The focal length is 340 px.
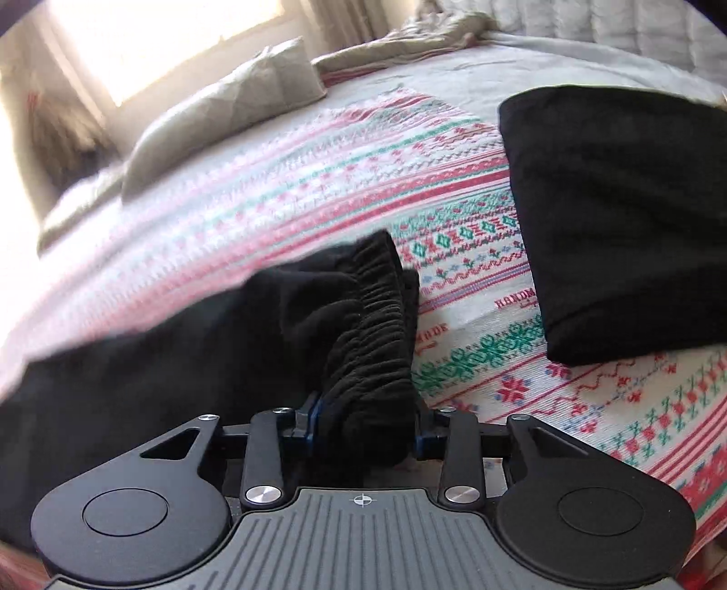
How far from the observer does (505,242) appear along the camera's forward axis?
0.685 feet

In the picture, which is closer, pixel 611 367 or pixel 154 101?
pixel 611 367

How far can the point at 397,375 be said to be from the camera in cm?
12.3

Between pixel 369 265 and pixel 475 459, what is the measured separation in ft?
0.399

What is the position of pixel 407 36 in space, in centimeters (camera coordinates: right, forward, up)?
(16.5, 101.4, 111.3)

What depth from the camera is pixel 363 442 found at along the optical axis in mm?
116

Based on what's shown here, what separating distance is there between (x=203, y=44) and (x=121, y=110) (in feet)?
2.498

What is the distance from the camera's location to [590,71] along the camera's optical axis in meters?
0.447

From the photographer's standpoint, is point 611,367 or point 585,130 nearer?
point 611,367

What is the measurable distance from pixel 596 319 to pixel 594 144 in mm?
145

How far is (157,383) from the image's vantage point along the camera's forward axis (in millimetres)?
163

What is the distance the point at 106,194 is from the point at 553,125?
1.352 metres

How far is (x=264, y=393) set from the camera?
0.155m

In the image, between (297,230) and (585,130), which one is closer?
(585,130)

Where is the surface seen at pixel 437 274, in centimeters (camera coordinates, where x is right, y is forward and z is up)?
(4.4, 20.7, 2.4)

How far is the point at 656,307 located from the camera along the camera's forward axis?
0.116 m

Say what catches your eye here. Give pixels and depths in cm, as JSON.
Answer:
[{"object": "bedspread", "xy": [500, 363], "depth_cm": 15.7}, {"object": "pants", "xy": [160, 354], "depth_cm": 17.6}, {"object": "folded black garment", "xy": [628, 217], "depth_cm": 14.9}]

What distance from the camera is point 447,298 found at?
0.631ft
